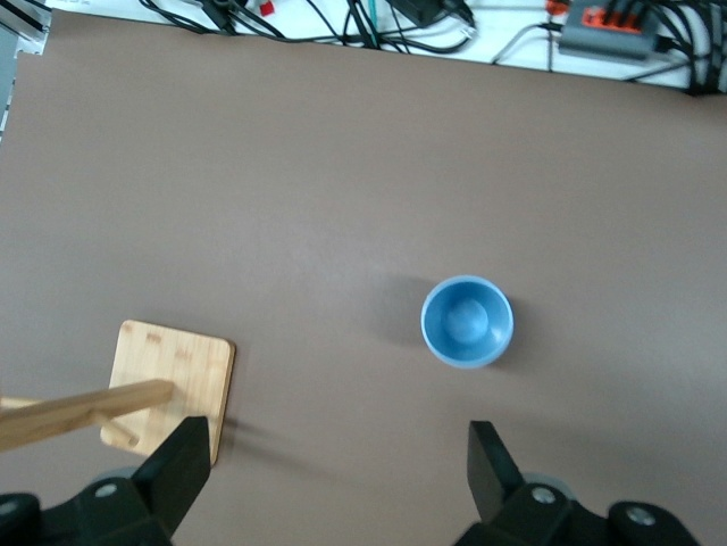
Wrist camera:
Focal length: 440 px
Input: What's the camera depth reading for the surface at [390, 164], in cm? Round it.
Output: About 52 centimeters.
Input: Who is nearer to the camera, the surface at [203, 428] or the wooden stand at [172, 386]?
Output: Closer: the surface at [203, 428]
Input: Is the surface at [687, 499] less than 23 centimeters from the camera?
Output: Nope.
